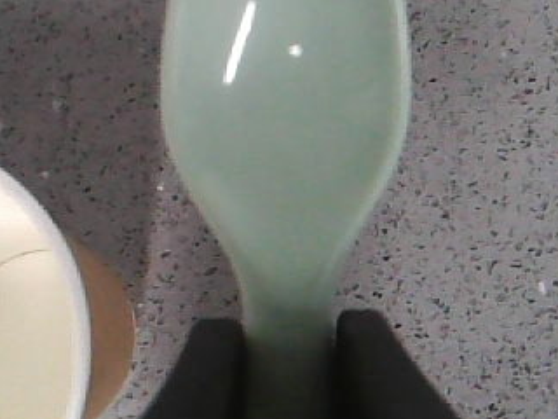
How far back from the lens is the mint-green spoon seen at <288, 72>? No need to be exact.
5 inches
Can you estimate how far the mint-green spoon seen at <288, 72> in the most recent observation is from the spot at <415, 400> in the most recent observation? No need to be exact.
2 inches
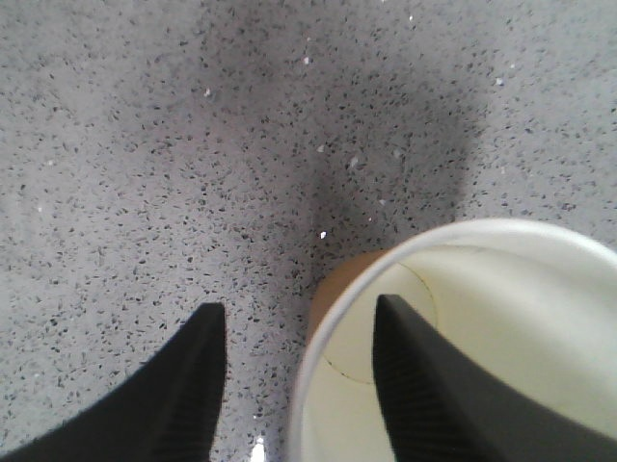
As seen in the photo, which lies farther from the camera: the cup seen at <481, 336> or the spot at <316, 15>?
The spot at <316, 15>
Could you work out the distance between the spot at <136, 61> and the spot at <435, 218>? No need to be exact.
6 inches
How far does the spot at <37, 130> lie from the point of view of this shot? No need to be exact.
9 inches
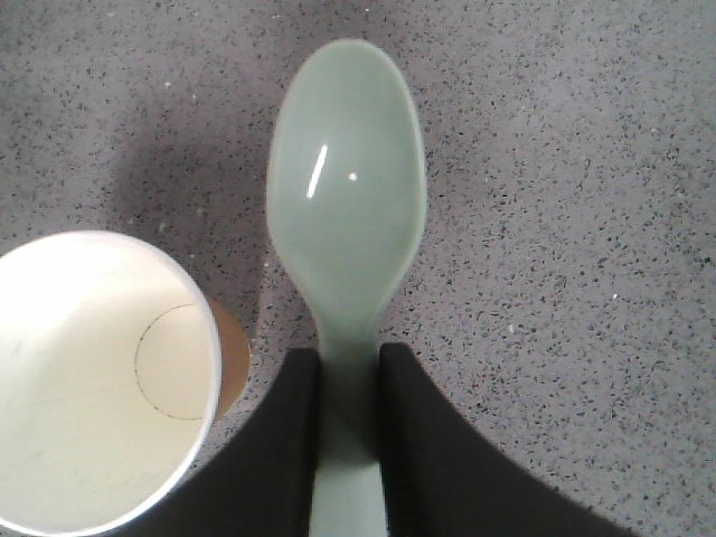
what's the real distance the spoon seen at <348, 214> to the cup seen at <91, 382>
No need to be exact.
7 inches
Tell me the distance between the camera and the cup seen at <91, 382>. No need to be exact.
9 inches
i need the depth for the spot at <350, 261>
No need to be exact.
5 inches
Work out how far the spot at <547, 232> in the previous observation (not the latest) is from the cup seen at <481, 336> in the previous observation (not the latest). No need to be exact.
3 inches
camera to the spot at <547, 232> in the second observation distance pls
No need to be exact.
4 inches
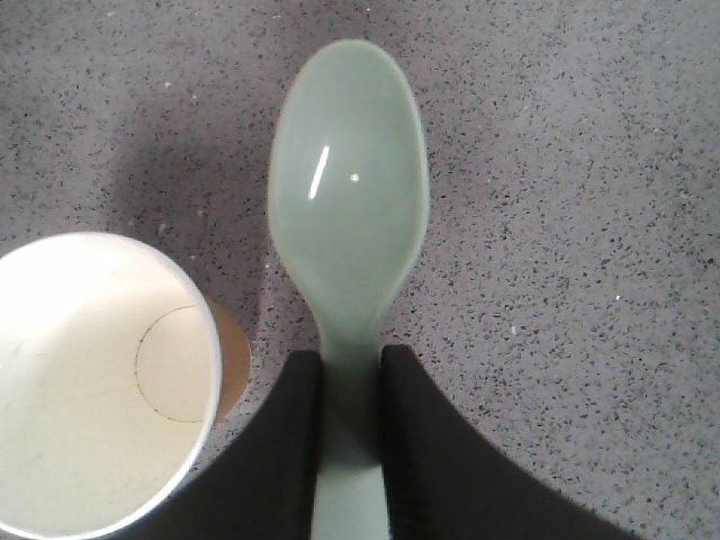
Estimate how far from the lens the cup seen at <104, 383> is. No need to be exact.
10 inches
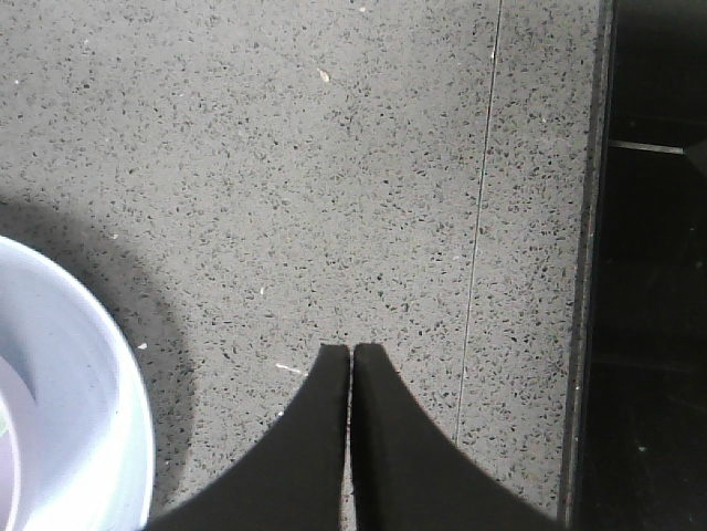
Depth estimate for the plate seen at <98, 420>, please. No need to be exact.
11 inches
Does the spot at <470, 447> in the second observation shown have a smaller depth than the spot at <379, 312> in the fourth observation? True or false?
True
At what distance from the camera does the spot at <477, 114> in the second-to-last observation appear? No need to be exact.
12 inches
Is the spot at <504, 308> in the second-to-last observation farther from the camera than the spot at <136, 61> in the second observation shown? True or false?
True
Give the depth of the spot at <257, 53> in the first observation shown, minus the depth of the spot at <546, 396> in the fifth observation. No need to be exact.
-6 inches
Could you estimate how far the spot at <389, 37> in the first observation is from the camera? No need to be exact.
5 inches
